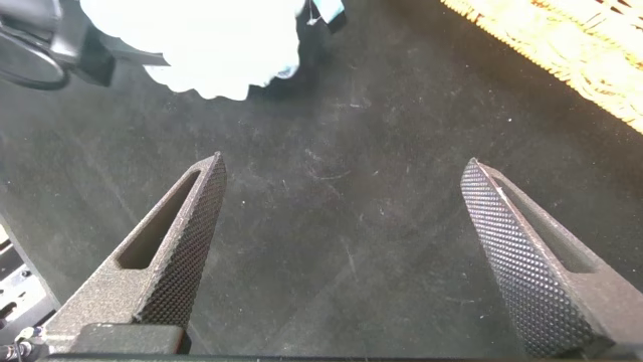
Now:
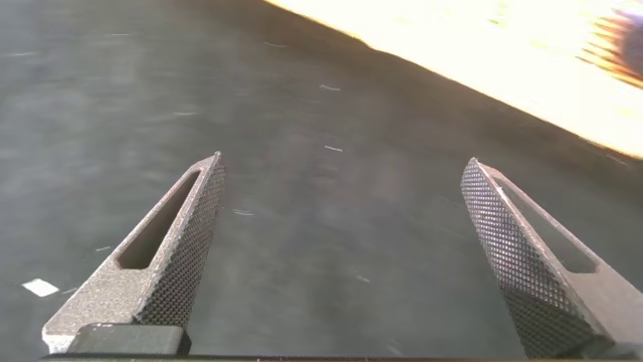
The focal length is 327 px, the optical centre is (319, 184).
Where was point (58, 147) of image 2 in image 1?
[241, 105]
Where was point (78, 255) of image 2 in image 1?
[225, 201]
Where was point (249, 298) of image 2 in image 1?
[361, 293]
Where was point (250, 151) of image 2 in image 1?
[410, 158]
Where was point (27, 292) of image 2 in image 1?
hidden
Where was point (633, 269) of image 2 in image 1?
out of view
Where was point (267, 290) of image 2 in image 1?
[381, 292]
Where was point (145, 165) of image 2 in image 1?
[308, 142]
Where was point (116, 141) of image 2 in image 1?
[290, 114]
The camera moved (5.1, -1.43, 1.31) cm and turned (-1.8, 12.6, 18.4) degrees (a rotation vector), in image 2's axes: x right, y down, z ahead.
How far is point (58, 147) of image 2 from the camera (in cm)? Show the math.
Match in image 1: (241, 105)
Lens distortion: small
Without the rotation = (241, 105) rotated by (1.8, -12.6, -18.4) degrees = (134, 130)
Disparity in x = 134 − 58 = 76 px
Pixels from centre = 134 − 319 = -185 px
Depth = (focal length × move right − pixels from centre × move ahead) / disparity = (327 × 5.1 − (-185) × 1.31) / 76 = (1667.7 − (-242.35)) / 76 = 1910.05 / 76 = 25.1 cm
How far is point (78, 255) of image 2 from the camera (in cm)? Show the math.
Match in image 1: (225, 201)
Lens distortion: small
Without the rotation = (225, 201) rotated by (1.8, -12.6, -18.4) degrees = (152, 235)
Disparity in x = 152 − 78 = 74 px
Pixels from centre = 152 − 319 = -167 px
Depth = (focal length × move right − pixels from centre × move ahead) / disparity = (327 × 5.1 − (-167) × 1.31) / 74 = (1667.7 − (-218.77)) / 74 = 1886.47 / 74 = 25.5 cm
